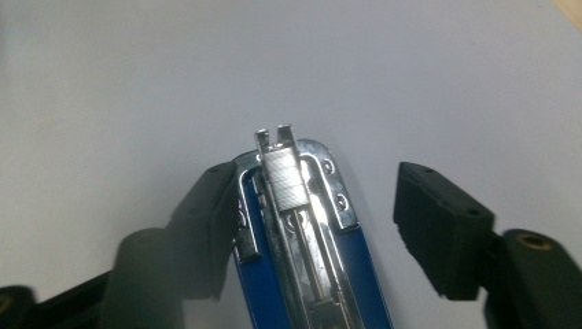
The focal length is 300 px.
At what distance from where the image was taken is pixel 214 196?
0.078 m

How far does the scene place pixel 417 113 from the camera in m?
0.166

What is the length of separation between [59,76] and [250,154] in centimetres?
13.2

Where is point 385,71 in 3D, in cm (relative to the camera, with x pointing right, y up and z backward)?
(5.6, 5.5, -17.7)

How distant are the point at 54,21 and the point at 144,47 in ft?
0.212

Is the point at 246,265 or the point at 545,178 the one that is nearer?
the point at 246,265

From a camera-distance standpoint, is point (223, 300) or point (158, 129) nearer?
point (223, 300)

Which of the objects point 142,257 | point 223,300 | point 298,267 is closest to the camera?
point 142,257

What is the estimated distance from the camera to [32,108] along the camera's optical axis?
165 millimetres

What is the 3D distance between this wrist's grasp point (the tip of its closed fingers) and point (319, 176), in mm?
21

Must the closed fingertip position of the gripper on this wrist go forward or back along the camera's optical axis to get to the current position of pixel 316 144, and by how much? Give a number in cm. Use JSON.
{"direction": "forward", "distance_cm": 2.7}

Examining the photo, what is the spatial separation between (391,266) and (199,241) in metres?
0.099

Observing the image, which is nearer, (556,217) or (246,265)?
(246,265)

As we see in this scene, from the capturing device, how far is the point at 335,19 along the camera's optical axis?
0.192 m

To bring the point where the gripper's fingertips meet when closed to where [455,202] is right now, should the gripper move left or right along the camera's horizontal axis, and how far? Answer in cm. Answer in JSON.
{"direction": "right", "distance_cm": 3.1}

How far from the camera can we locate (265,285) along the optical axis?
120 millimetres

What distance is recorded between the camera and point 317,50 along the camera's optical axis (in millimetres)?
182

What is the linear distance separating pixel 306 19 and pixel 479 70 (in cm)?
11.0

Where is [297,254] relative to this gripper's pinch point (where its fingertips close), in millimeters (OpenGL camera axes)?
(-6, -26, 4)

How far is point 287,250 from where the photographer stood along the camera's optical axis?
0.109m

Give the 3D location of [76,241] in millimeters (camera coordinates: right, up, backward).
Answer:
(-100, -36, -138)

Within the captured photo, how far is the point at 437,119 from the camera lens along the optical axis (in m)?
0.165

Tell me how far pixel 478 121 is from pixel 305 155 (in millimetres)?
104

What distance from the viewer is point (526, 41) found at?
7.35 inches

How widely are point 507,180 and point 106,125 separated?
214 millimetres

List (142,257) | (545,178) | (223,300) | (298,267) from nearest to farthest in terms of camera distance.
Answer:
(142,257)
(298,267)
(223,300)
(545,178)

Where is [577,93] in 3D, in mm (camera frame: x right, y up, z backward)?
(166, 41, -172)
